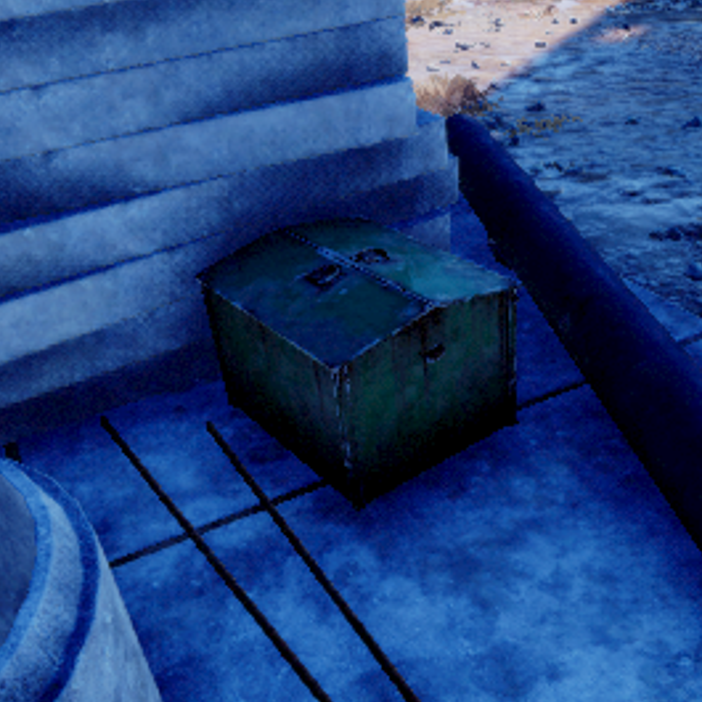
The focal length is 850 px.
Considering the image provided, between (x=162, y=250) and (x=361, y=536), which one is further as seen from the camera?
(x=162, y=250)

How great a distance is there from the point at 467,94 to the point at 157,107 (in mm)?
6013

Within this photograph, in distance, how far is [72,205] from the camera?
4.56 m

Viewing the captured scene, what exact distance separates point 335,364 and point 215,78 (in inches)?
72.6

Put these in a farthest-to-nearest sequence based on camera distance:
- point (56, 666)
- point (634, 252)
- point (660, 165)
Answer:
point (660, 165) → point (634, 252) → point (56, 666)

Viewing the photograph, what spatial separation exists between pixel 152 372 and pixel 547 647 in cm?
292

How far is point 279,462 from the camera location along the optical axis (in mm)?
4453

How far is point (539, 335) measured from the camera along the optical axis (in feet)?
17.3

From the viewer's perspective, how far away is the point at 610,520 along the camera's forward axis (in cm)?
377

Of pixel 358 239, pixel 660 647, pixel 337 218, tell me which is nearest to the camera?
pixel 660 647

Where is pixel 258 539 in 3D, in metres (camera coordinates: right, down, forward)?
(-0.43, 0.90, 3.95)

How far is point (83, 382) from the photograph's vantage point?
495cm

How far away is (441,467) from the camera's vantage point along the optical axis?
14.0ft

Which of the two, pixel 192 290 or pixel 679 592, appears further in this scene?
pixel 192 290

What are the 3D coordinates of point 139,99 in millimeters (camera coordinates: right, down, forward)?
(-1048, -1227, 4475)

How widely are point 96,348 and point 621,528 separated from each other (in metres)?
2.95

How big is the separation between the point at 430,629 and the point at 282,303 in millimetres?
1699

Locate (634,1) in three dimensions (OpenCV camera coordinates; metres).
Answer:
(4.69, -5.64, 14.44)

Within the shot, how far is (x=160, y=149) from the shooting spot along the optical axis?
4.59 metres

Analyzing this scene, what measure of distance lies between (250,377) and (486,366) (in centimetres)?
127

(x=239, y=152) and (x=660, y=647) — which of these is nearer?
(x=660, y=647)

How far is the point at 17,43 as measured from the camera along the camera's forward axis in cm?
416

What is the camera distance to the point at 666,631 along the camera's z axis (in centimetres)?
319
